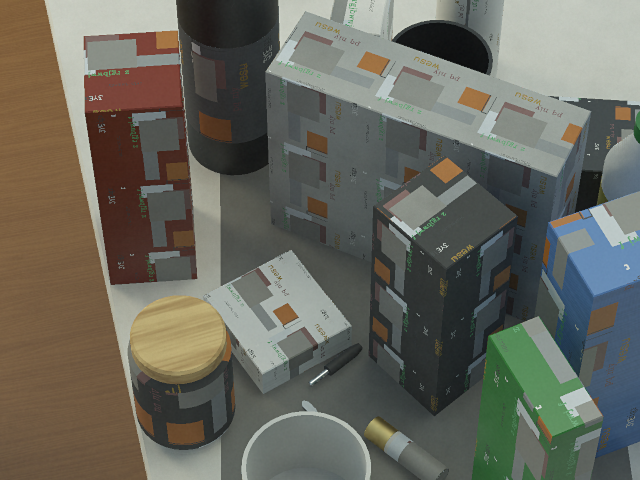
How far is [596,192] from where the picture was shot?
1525 millimetres

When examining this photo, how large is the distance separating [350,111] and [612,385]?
26.4cm

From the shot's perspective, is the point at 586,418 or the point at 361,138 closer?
the point at 586,418

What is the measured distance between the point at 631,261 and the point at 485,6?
34.8cm

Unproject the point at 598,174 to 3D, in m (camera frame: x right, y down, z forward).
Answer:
(0.209, -0.049, 1.508)

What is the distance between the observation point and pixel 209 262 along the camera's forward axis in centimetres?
154.4

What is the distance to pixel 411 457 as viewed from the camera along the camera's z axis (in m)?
1.420

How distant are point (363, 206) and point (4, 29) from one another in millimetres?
1160

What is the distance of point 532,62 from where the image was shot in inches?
65.53

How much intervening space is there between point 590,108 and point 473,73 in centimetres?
15.9

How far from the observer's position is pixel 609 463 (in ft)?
4.713

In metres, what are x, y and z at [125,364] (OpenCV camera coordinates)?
(-0.144, 0.092, 1.489)

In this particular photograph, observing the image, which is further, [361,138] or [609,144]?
[609,144]

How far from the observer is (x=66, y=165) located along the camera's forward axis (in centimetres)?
240.9

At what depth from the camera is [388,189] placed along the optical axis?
1.460 meters

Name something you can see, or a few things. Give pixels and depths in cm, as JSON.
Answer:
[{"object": "jar", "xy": [181, 372], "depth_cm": 136.3}, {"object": "box", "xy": [280, 321], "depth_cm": 147.6}]

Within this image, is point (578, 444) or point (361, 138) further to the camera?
point (361, 138)

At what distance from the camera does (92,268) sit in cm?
231.8
